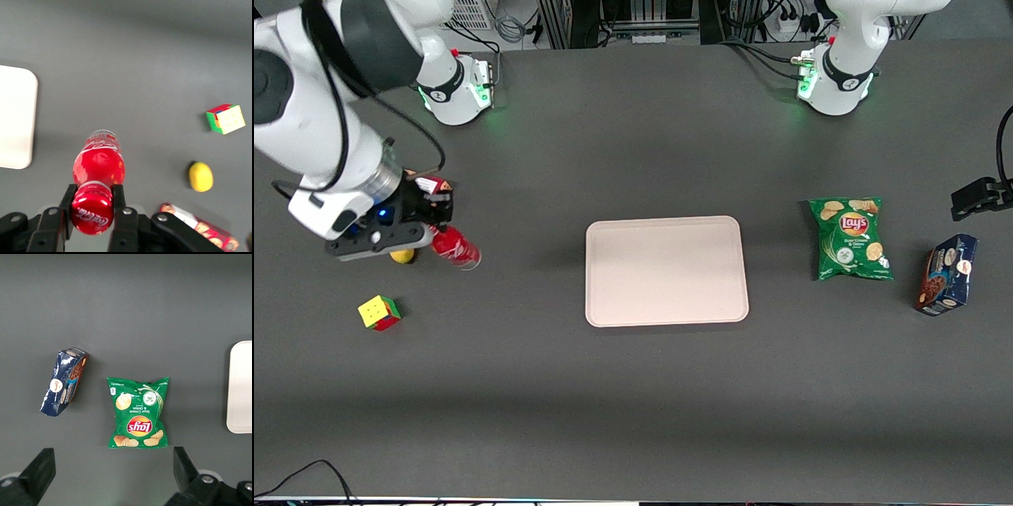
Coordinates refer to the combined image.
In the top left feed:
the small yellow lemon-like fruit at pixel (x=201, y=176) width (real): 5.8 cm.
